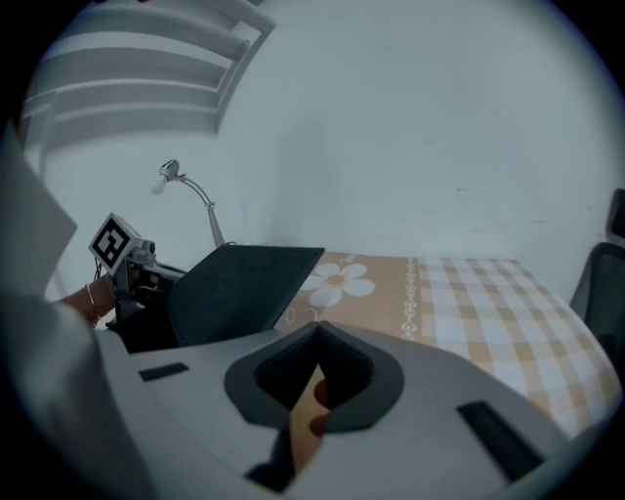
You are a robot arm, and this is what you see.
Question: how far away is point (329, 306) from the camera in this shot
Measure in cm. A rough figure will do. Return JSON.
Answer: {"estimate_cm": 24}

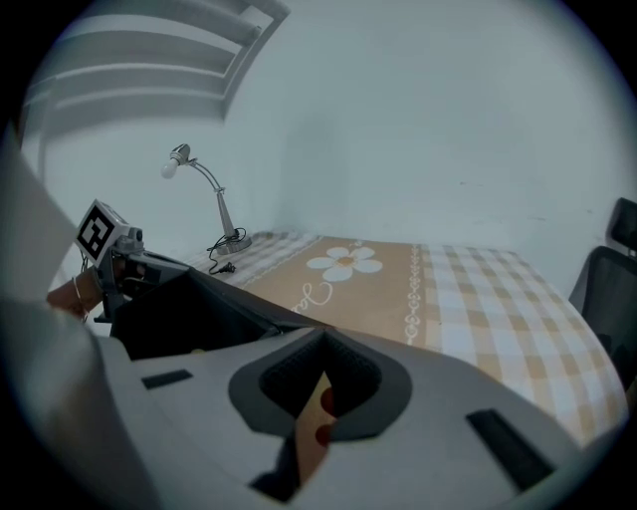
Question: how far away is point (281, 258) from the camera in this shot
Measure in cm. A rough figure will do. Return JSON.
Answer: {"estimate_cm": 42}

